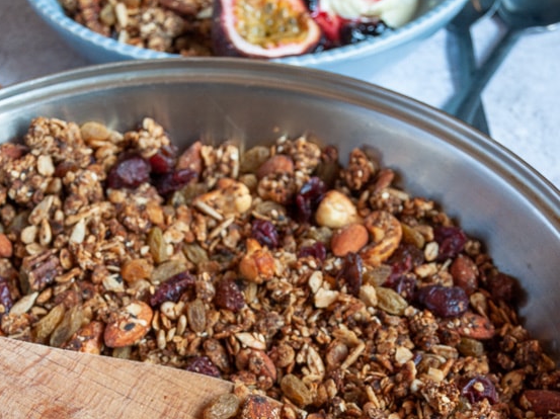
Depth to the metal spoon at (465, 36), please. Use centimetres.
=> 67.9 cm
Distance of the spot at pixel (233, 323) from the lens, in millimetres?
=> 503 mm
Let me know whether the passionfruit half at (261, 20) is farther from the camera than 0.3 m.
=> Yes
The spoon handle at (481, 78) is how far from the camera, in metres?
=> 0.650 m
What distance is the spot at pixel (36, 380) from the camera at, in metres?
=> 0.485 m
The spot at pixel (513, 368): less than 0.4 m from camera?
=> No
